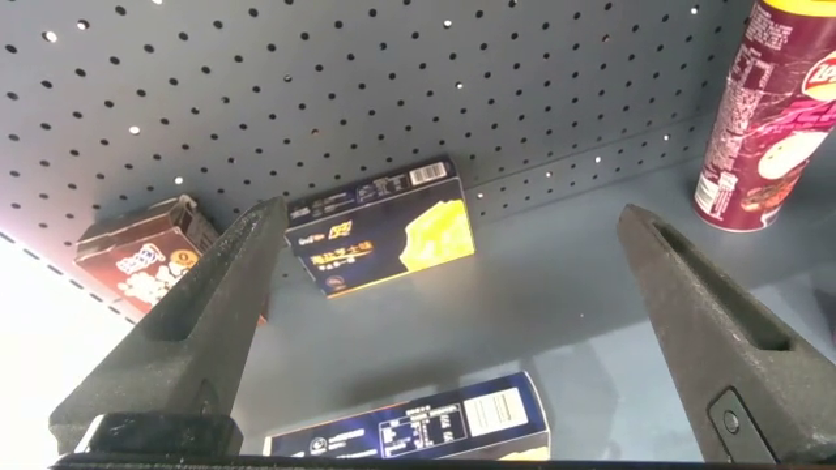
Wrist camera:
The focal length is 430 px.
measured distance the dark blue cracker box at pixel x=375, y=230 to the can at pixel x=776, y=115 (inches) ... 12.7
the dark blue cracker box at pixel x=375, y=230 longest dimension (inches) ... 6.4
